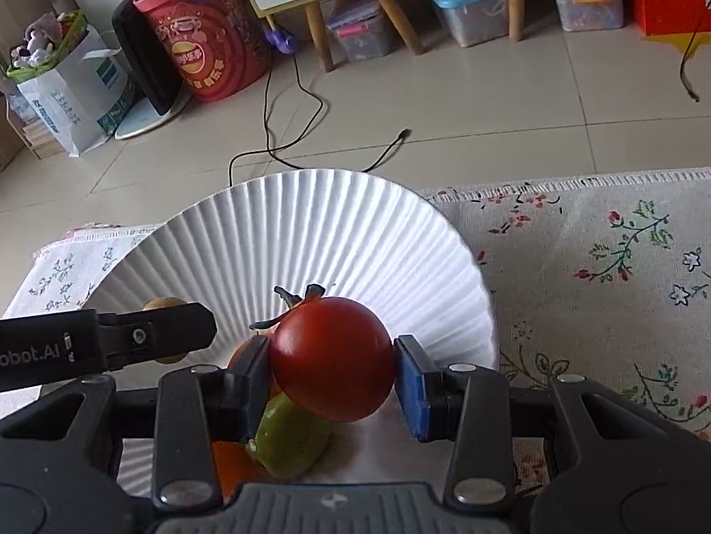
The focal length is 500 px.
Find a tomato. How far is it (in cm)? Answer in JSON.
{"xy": [330, 348], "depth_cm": 12.5}
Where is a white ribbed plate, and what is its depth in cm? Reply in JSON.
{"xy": [363, 237], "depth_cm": 20.7}
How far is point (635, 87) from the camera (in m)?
0.722
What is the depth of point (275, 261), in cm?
23.2
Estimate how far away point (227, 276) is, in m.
0.239
